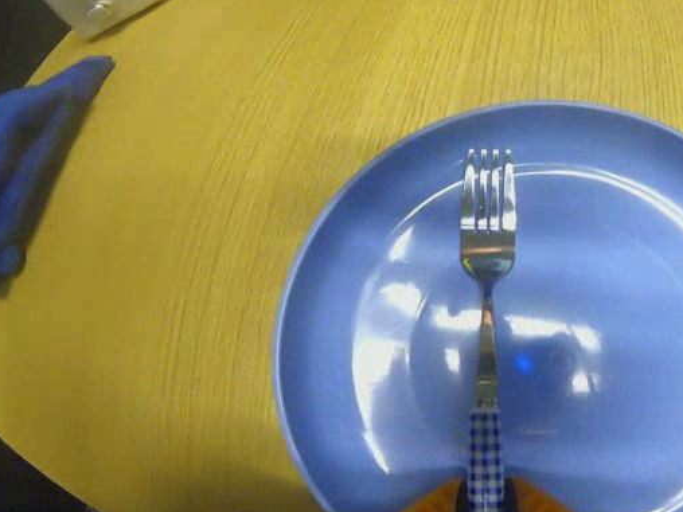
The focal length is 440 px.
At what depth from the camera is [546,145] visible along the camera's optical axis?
0.152 metres

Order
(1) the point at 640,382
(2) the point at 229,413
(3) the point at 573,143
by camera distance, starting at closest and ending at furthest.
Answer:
(1) the point at 640,382
(3) the point at 573,143
(2) the point at 229,413

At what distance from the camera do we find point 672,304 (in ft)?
0.428

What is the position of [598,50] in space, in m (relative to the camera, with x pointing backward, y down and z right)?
(-0.179, -0.131, 0.119)

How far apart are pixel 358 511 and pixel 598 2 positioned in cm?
31.7

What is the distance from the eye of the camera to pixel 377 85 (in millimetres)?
206

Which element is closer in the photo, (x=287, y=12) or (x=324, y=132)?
(x=324, y=132)

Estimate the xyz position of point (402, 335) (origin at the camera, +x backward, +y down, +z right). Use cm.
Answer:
(-15.8, 3.3, 2.2)

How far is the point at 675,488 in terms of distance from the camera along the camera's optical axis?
106 mm

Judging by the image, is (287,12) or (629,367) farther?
(287,12)

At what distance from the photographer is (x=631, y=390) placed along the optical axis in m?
0.128

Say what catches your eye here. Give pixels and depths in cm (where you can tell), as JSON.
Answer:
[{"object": "folded blue cloth", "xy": [3, 179]}, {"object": "metal fork", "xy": [487, 260], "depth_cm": 14.6}, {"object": "round wooden table", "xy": [225, 219], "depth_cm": 21.0}]

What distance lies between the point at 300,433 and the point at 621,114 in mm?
174

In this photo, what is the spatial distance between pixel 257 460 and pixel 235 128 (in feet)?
0.607

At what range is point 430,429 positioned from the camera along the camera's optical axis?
14.6cm

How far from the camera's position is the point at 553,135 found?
0.490 ft

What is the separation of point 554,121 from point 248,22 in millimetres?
228

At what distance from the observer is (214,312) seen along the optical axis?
19.9cm
